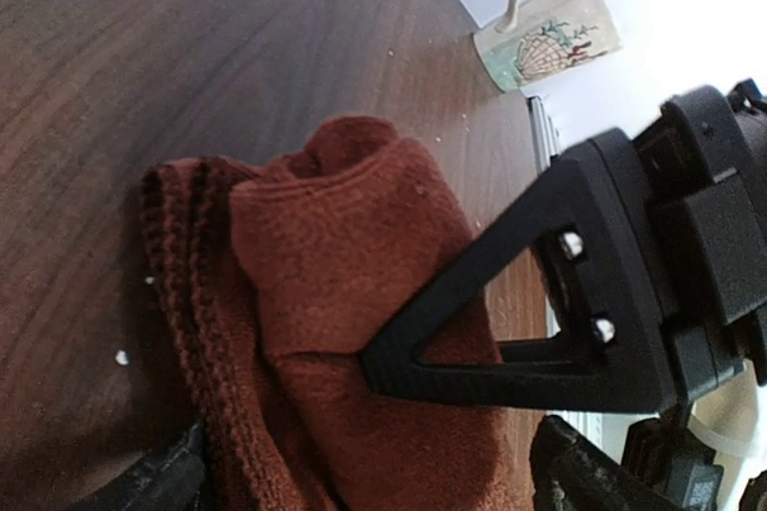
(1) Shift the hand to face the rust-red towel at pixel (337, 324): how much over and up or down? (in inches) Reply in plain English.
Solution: Slide 0.4 inches left and 1.0 inches up.
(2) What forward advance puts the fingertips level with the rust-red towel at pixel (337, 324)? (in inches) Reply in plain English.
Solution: Estimated 0.6 inches.
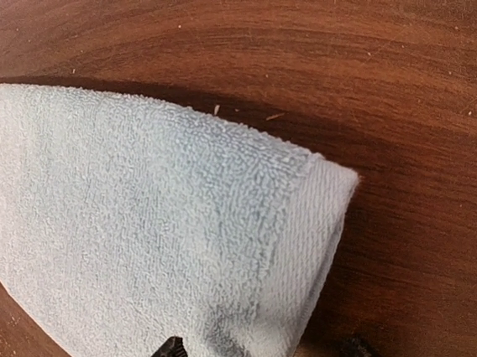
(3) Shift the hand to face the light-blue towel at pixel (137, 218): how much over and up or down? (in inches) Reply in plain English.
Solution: Slide 2.0 inches left and 1.4 inches up.
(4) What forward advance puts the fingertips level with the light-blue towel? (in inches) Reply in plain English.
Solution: Estimated 1.3 inches.
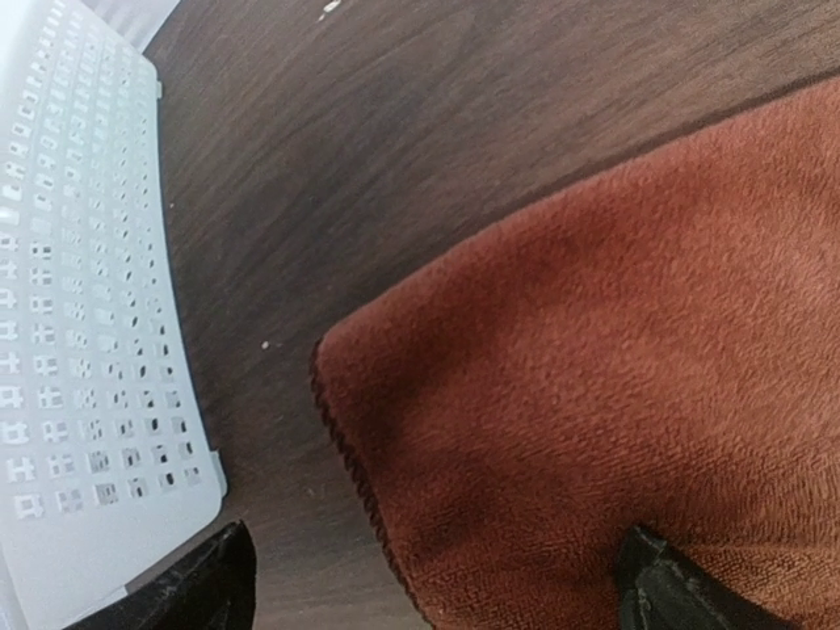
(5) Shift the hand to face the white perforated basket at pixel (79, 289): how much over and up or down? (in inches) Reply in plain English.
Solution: Slide 5.3 inches left and 1.8 inches up.
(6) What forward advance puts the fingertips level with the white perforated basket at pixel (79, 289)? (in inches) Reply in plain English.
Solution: Estimated 2.4 inches.
